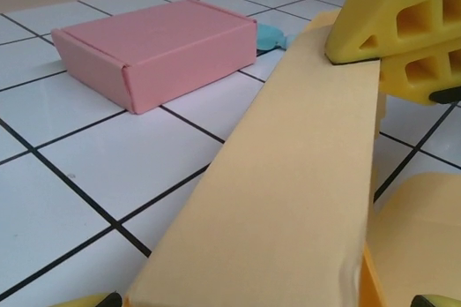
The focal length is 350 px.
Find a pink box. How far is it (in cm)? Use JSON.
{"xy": [144, 57], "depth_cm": 26.6}
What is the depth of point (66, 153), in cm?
24.0
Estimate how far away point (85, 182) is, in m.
0.22
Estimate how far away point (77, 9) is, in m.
0.46
